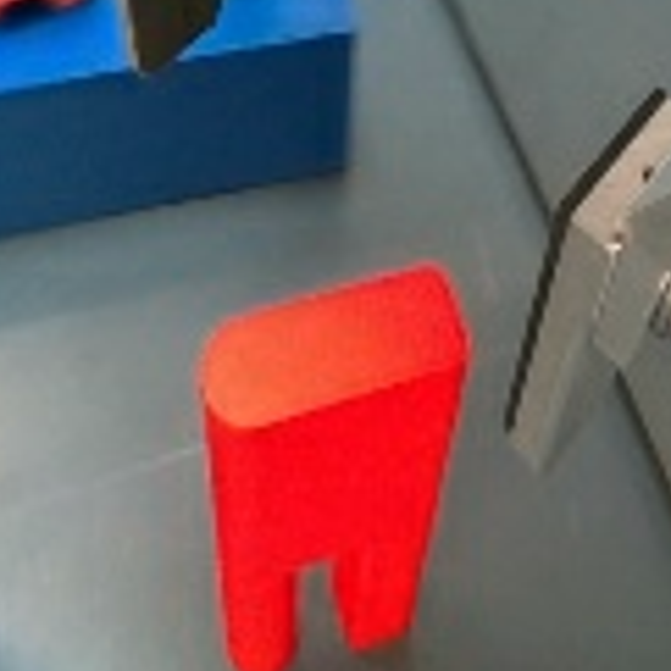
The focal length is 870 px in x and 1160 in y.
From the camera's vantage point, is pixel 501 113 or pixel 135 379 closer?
pixel 135 379

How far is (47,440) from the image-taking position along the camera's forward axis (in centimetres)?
27.1

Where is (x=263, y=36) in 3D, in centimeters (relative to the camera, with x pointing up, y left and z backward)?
(7.5, 2.4, -28.9)

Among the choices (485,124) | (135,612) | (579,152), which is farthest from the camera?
(485,124)

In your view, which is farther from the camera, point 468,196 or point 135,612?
point 468,196

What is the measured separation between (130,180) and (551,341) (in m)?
0.212

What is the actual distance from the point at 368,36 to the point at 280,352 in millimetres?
225

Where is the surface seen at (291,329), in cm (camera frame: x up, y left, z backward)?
(0.1, 0.9, -17.0)

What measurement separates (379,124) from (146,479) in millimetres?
145

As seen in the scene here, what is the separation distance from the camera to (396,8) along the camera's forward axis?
1.239ft

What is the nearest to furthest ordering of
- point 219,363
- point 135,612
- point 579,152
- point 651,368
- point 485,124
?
point 219,363 < point 135,612 < point 651,368 < point 579,152 < point 485,124

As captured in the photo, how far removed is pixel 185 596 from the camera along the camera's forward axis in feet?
0.822

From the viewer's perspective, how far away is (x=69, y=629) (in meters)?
0.244

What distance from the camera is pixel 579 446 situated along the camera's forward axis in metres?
0.281

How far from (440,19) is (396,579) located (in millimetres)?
215

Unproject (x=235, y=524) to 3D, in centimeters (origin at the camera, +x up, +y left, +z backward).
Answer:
(-3.0, 2.1, -18.3)

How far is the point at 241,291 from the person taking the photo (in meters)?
0.303

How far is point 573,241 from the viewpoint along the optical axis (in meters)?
0.117

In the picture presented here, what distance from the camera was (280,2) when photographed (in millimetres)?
297

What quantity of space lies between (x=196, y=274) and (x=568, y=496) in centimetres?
13.7

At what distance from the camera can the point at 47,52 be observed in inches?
11.00

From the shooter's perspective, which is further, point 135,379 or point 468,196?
point 468,196

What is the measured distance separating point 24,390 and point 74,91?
0.075 metres
